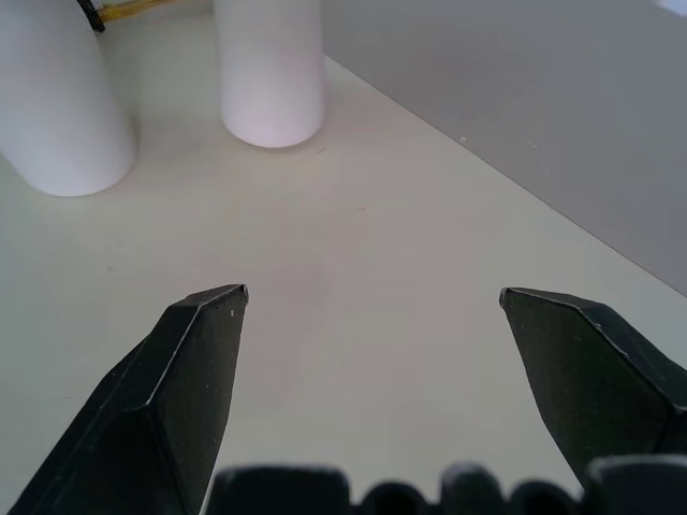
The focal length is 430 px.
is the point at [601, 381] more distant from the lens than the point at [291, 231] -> No.
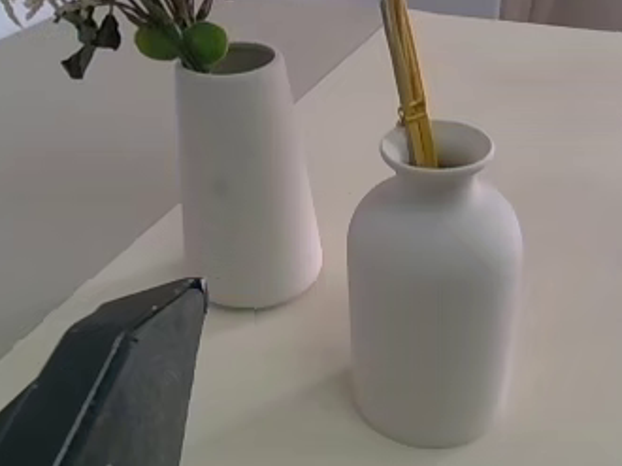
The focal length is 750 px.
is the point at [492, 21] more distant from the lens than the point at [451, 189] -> Yes.
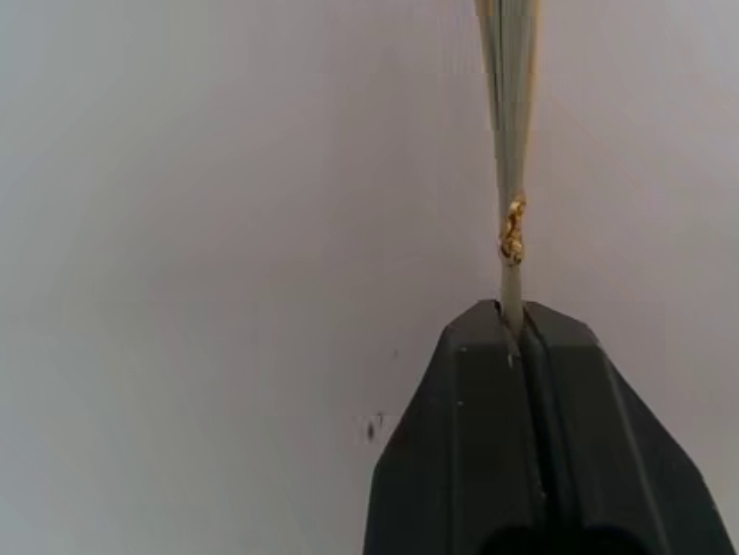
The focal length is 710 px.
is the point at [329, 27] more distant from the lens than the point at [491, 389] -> Yes.
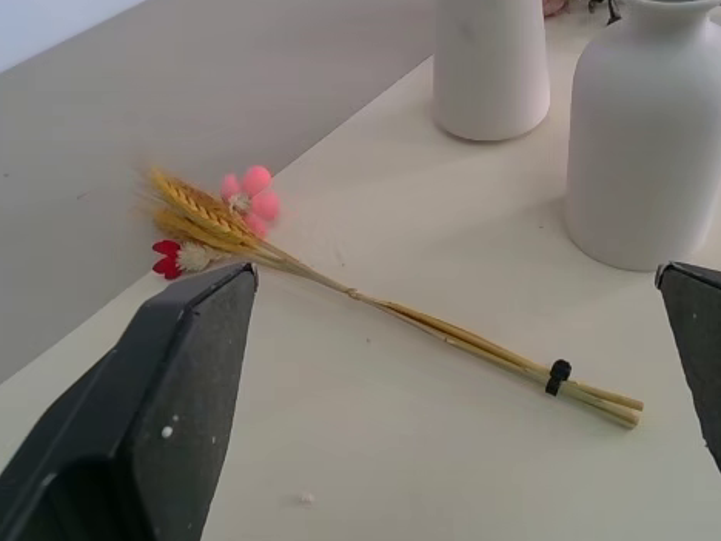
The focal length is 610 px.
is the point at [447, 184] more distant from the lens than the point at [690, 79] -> Yes.
